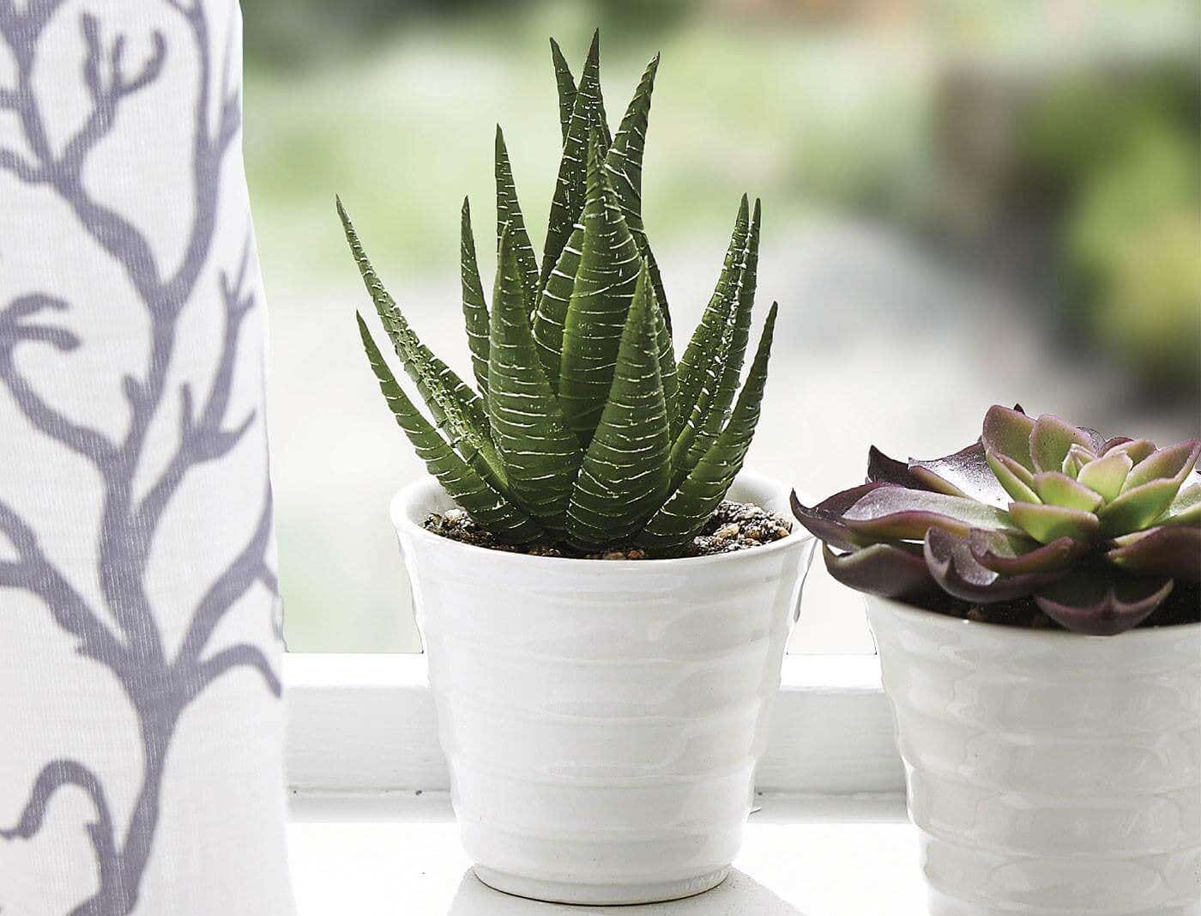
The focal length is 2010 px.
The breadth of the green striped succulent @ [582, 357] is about 3.3 inches.
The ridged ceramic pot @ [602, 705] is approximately 4.0 inches in width.
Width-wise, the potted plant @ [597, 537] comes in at 3.3 inches.
